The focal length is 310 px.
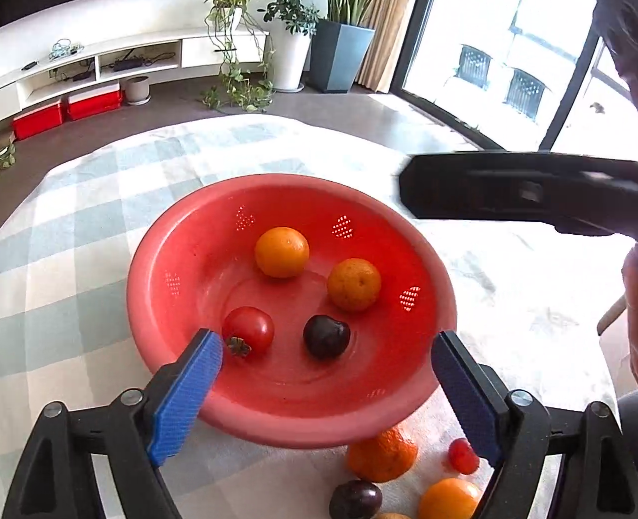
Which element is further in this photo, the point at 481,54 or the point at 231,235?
the point at 481,54

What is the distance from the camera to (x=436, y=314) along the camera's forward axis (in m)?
0.177

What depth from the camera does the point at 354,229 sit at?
0.816 ft

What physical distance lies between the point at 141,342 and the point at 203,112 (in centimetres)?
171.6

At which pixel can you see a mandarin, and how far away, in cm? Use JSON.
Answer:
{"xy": [381, 456], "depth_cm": 13.7}

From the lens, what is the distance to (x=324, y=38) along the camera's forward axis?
1755 millimetres

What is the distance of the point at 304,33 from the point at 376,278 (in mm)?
2000

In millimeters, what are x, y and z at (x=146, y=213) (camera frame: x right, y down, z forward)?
(-169, -43, 266)

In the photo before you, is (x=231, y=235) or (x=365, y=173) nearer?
(x=231, y=235)

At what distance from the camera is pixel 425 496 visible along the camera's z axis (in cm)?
13.1

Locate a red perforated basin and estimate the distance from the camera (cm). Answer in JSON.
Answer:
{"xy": [185, 291], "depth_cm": 19.8}

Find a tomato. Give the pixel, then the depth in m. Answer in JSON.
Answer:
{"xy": [249, 331], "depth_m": 0.181}

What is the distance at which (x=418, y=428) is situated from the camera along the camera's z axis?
0.180 meters

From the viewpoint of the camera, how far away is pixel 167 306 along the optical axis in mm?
169

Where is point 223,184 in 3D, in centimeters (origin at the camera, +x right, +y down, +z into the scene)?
(-7.4, -5.7, 22.5)

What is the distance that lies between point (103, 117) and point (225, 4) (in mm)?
964

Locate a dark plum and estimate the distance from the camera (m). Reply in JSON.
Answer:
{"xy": [326, 336], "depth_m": 0.195}

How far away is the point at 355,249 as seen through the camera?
0.252m

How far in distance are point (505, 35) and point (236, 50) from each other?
6.468 ft

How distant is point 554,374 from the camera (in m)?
0.220

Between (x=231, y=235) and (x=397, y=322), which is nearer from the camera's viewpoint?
(x=397, y=322)
